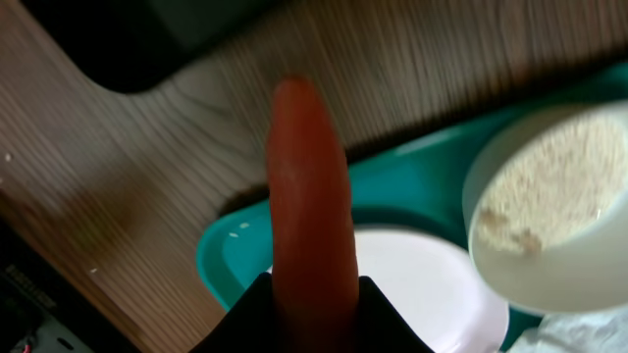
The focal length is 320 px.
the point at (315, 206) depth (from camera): 7.9 cm
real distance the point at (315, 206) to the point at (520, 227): 16.8 cm
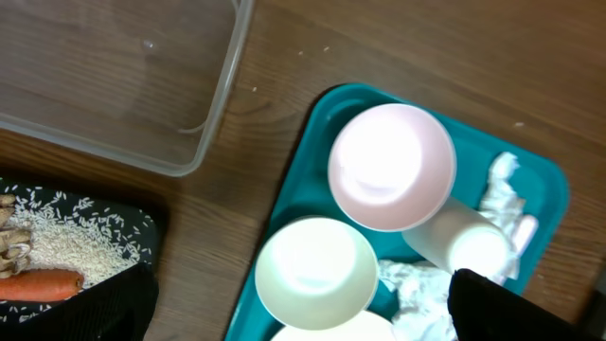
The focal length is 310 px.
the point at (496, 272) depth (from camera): 26.8 cm
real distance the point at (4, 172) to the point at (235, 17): 28.0 cm
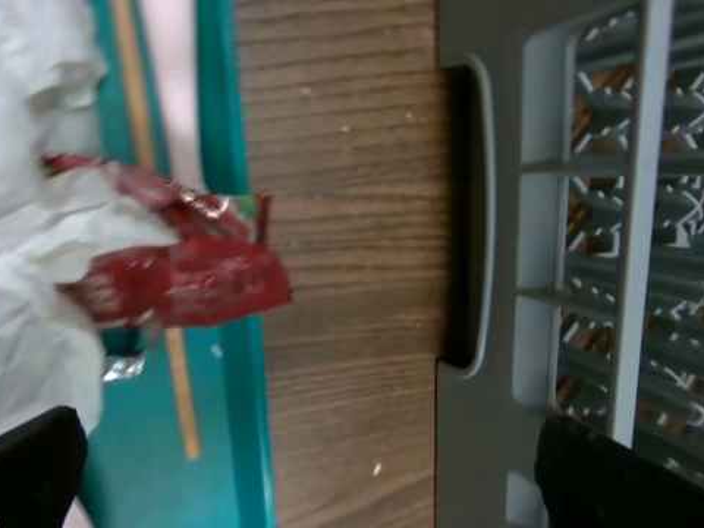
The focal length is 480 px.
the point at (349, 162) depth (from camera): 22.8 cm
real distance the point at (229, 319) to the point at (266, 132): 8.8 cm
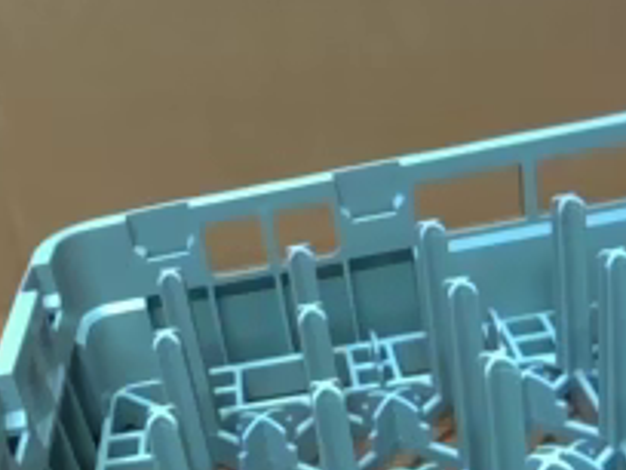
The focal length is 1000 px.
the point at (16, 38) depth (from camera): 56.1 cm
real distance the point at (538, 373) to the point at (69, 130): 30.2 cm
